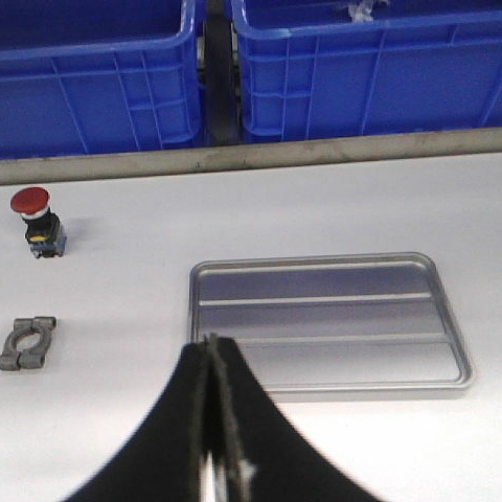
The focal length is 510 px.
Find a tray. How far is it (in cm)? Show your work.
Position in the image: (329, 325)
Edge pixels: (189, 327), (456, 320)
Size in the image = √((456 - 189)² + (327 - 320)²) = 267 px
Actual size ≈ 23.2 cm
Depth = focal length × actual size / size in the image = 510 × 23.2 / 267 = 44.3 cm
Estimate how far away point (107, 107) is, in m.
0.577
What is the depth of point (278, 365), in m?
0.442
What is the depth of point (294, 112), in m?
0.584
